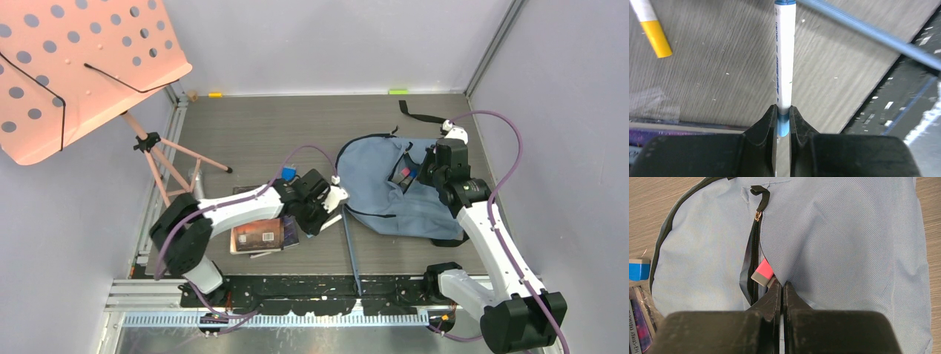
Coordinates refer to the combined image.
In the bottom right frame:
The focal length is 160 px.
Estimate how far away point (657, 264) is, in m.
0.275
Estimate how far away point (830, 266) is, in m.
0.177
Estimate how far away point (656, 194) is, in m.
0.390
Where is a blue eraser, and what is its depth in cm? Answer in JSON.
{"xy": [639, 269], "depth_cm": 37.0}
